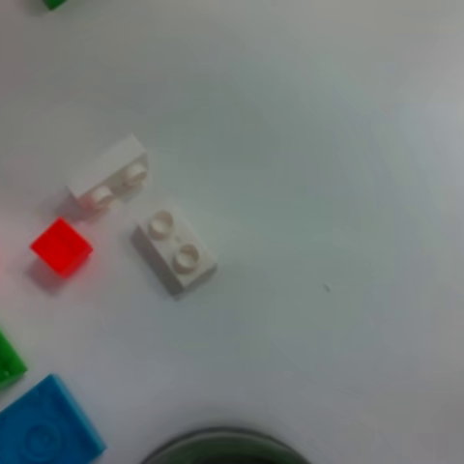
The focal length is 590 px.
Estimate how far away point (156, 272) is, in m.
0.224
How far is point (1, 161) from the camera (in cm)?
23.6
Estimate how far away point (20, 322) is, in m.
0.221
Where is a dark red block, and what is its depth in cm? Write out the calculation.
Position in the image: (61, 246)
Endpoints: (46, 231), (79, 265)
Size in pixels = sqrt((79 - 46)**2 + (265 - 231)**2) = 47 px
Real size ~ 1.7 cm
Distance = focal length * real size / size in pixels = 590 * 1.7 / 47 = 21.3 cm
